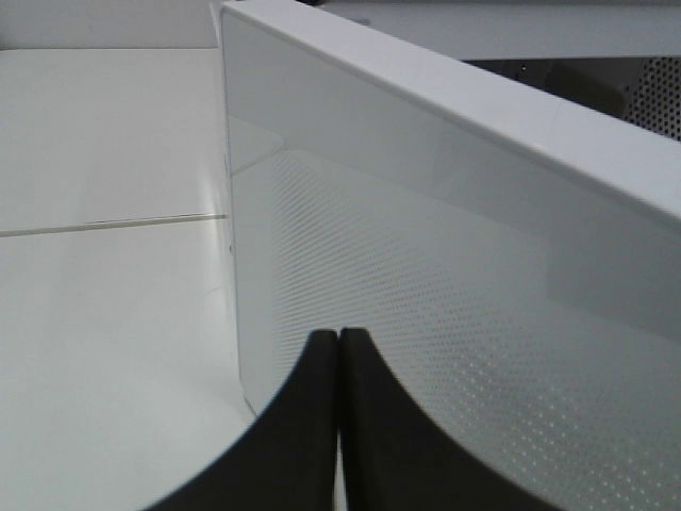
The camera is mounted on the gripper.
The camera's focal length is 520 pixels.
How far is pixel <371, 396> from pixel <66, 119>? Answer in centimetres.
=> They're about 77.3 cm apart.
Can you tell how far pixel <45, 174> is from the camera? Answer in centimetres.
=> Maybe 61.7 cm.
Between pixel <462, 484> and pixel <371, 396>, which is nearer the lens?
=> Pixel <462, 484> is the nearer one.
From where this photo was taken, how far away is pixel <182, 78>? Answer in centimetres.
=> That's 87.4 cm.
